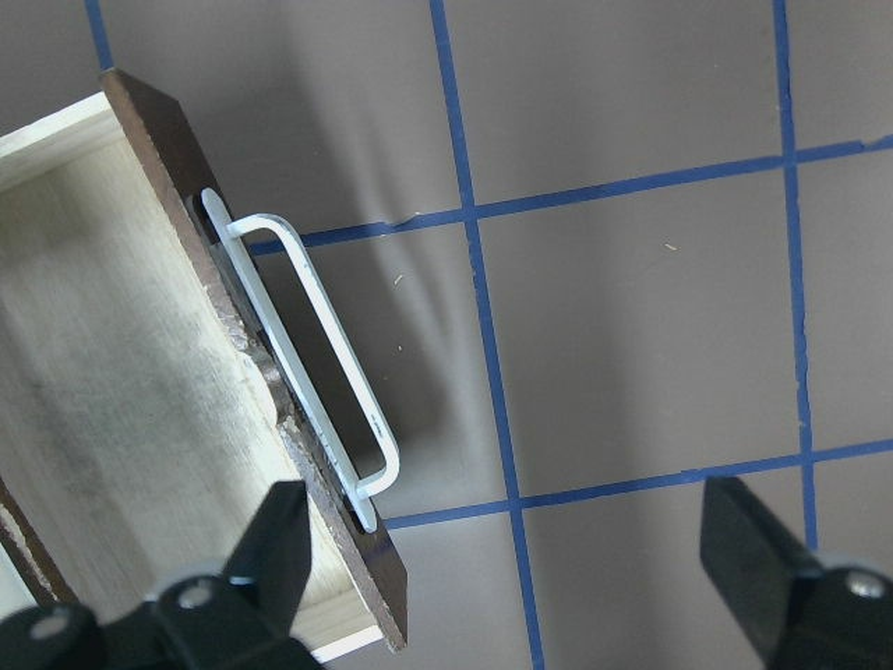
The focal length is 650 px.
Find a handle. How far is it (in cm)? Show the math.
Position in the image: (230, 231)
Endpoints: (250, 217), (381, 490)
Size in pixels = √((381 − 250)² + (490 − 217)²) = 303 px
Actual size ≈ 16.2 cm
Depth = focal length × actual size ÷ size in pixels = 650 × 16.2 ÷ 303 = 34.8 cm
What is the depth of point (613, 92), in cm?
46.8
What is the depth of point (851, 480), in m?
0.529
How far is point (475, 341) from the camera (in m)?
0.504
